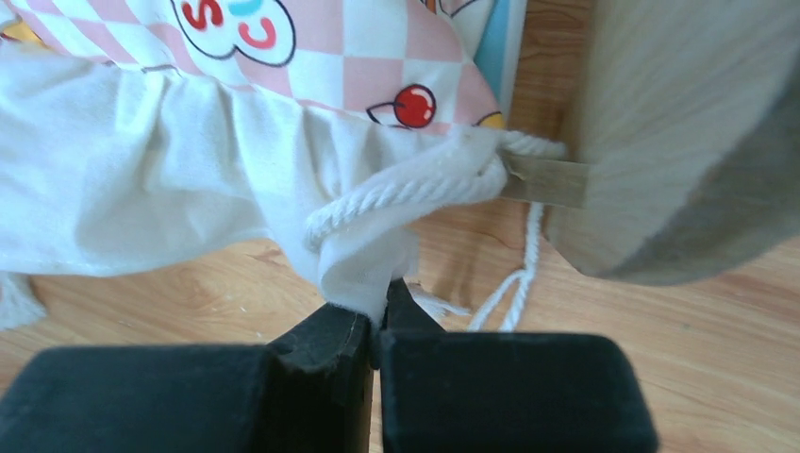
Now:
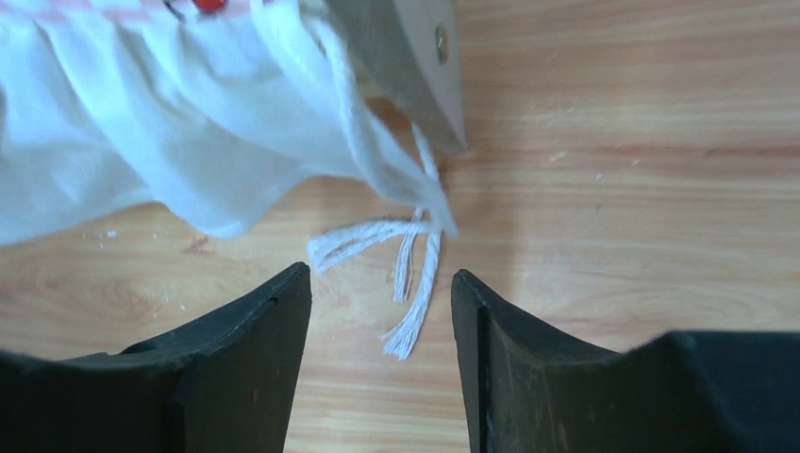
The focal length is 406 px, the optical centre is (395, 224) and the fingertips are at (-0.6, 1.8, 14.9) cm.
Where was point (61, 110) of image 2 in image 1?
[219, 167]
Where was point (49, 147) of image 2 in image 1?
[193, 191]
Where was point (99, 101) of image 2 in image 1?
[262, 174]
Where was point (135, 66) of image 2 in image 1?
[307, 151]
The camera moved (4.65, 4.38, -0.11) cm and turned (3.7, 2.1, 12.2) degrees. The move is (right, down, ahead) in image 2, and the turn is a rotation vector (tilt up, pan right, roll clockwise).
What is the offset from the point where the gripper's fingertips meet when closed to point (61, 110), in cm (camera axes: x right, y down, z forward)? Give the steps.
In image 1: (219, 167)
Lens distortion: small
Corrected for the turn = (219, 167) rotated by (-3.7, -2.1, -12.2) degrees = (196, 233)
Parallax in x = 196 − 61 = 135 px
Pixels from centre = 196 − 395 = -199 px
Depth = (focal length × move right − pixels from centre × move ahead) ÷ parallax = (406 × 4.65 − (-199) × (-0.11)) ÷ 135 = (1887.9 − 21.89) ÷ 135 = 1866.01 ÷ 135 = 13.8 cm
Right of the camera ≈ -11.5 cm
Down from the camera ≈ -3.9 cm
Offset = (right, down, depth) − fingertips = (-11.5, -3.9, 13.8) − (-0.6, 1.8, 14.9) = (-10.9, -5.7, -1.1) cm
Between the fingers? no
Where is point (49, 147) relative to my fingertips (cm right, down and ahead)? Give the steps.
In image 1: (193, 191)
Lens distortion: small
Corrected for the turn = (193, 191) rotated by (-3.7, -2.1, -12.2) degrees = (174, 263)
Parallax in x = 174 − 49 = 125 px
Pixels from centre = 174 − 395 = -221 px
Depth = (focal length × move right − pixels from centre × move ahead) ÷ parallax = (406 × 4.65 − (-221) × (-0.11)) ÷ 125 = (1887.9 − 24.31) ÷ 125 = 1863.59 ÷ 125 = 14.9 cm
Right of the camera ≈ -12.9 cm
Down from the camera ≈ -2.9 cm
Offset = (right, down, depth) − fingertips = (-12.9, -2.9, 14.9) − (-0.6, 1.8, 14.9) = (-12.3, -4.7, 0.0) cm
Between the fingers? no
